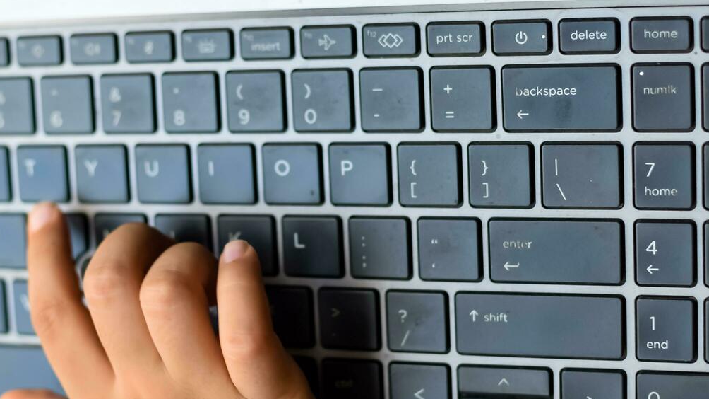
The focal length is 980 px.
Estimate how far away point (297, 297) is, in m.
0.271
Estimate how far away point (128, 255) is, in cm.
25.9
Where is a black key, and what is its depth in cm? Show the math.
Position in the image: (540, 324)
Edge pixels: (457, 322), (623, 328)
Apparent size = √((623 - 457)² + (328 - 322)²) = 166 px
Physical size ≈ 4.4 cm
Distance from the camera = focal length · physical size / apparent size = 980 · 4.4 / 166 = 26.0 cm
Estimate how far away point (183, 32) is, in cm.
27.1
